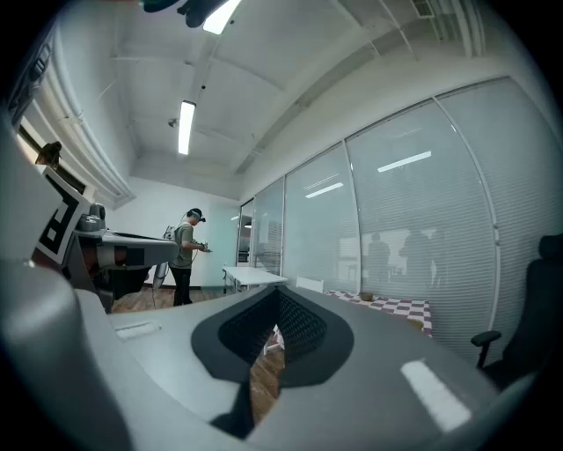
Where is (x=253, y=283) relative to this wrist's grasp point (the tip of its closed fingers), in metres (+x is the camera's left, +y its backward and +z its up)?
(0.261, -1.148, -0.571)

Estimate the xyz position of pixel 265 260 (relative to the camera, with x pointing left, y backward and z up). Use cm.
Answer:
(24.2, -207.0, -62.4)

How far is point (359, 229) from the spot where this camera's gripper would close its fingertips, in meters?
1.154

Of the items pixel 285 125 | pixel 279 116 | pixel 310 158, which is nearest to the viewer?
pixel 310 158

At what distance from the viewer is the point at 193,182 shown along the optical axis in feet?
9.406

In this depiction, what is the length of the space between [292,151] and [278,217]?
107.3 centimetres

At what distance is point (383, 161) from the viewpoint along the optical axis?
0.917 meters

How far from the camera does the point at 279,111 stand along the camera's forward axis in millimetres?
1765

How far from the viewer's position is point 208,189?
10.113 ft

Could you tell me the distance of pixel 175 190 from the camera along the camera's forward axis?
2602 mm

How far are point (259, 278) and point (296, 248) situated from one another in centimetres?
56.3

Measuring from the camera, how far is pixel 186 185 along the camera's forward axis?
277.3 cm

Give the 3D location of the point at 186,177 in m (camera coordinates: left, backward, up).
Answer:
(2.297, -2.790, 1.078)

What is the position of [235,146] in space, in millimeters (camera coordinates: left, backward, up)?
(1033, -2733, 1714)

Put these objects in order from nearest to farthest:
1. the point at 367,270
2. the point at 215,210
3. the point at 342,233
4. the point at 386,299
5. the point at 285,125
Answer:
the point at 386,299, the point at 367,270, the point at 342,233, the point at 285,125, the point at 215,210

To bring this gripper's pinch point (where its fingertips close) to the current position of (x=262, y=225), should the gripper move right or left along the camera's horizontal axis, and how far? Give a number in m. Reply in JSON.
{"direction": "left", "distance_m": 0.307}

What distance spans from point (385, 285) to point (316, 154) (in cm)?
156.1

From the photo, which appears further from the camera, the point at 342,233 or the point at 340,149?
the point at 340,149

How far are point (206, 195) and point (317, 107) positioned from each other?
2982mm

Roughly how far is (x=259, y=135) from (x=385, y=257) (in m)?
2.659

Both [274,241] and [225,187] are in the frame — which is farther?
[225,187]

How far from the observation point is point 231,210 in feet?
10.971

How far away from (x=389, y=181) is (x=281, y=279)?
4.895 ft

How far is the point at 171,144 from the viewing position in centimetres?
224.4

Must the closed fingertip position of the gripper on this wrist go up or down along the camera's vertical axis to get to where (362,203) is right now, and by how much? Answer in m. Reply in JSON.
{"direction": "up", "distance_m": 0.205}

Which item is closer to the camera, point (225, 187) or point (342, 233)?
point (342, 233)

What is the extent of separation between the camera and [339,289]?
1058 millimetres
